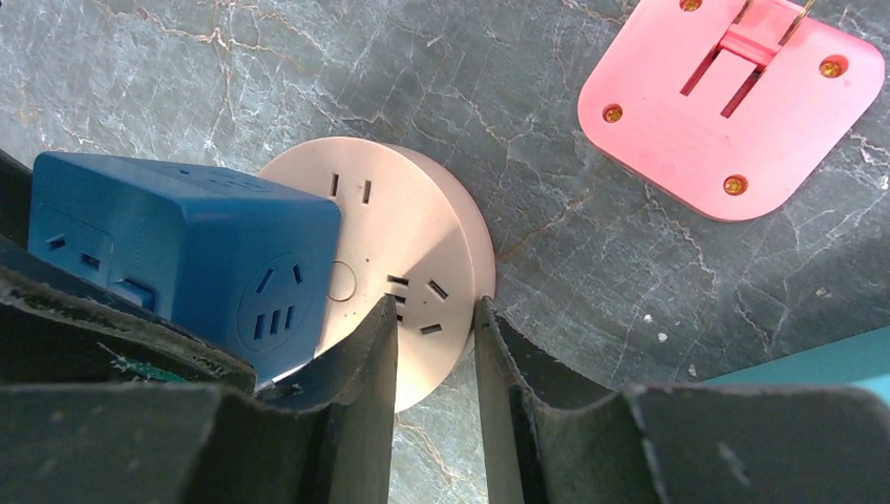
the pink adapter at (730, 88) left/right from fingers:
81 mm to the right.
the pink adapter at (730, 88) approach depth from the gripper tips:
32 mm.
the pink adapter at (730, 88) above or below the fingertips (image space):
Above.
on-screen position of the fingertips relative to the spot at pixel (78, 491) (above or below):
Above.
